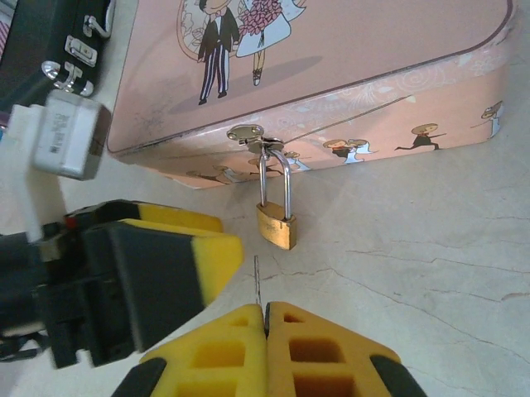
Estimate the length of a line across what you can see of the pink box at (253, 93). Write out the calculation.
Physical span ≈ 24.1 cm
Opposite edges: (118, 93), (503, 93)
Span in the image = 503 - 118 = 385 px
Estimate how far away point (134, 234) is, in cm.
14.2
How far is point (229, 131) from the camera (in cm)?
18.1
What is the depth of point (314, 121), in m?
0.166
